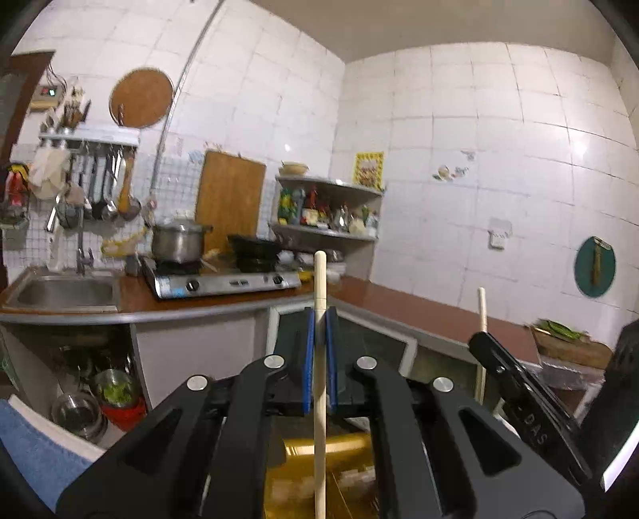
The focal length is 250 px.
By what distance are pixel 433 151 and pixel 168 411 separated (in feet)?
5.659

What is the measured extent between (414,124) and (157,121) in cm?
161.8

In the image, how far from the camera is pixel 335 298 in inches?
47.72

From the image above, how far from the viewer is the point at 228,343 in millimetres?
985

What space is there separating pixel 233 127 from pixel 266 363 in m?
1.538

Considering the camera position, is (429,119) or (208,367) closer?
(208,367)

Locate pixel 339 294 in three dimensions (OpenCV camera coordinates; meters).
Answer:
(0.107, 0.209, 1.281)

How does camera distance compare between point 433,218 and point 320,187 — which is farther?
point 320,187

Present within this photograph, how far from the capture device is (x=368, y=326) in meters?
1.061

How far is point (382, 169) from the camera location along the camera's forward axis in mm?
1656

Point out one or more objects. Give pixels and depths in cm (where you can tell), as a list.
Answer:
- brown counter (419, 308): 122.3 cm
- pale wooden stick (320, 280): 12.9 cm
- steel pot (178, 242): 85.1 cm
- corner shelf (332, 208): 167.5 cm
- wall rack (100, 137)
- gas stove (224, 282): 92.1 cm

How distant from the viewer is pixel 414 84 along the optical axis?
1.436m

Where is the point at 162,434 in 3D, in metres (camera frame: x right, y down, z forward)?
(-0.044, 0.051, 0.045)

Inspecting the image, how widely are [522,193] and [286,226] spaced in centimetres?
149.7

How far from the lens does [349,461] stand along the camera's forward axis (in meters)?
0.177

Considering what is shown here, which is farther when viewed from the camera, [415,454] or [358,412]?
[358,412]

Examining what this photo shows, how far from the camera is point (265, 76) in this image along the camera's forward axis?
1.335 metres

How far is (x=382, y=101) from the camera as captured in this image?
162.9 centimetres
